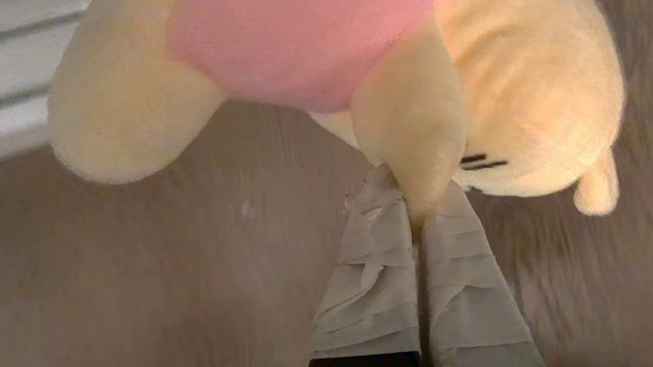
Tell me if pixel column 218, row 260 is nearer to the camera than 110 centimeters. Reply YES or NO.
YES
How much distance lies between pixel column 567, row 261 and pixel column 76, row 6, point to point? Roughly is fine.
51 centimeters
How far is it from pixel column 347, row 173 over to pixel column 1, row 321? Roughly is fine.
They're about 31 centimeters apart.
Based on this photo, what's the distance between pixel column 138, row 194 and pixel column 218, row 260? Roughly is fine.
That's roughly 9 centimeters.
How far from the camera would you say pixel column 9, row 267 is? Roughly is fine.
It's about 42 centimeters away.
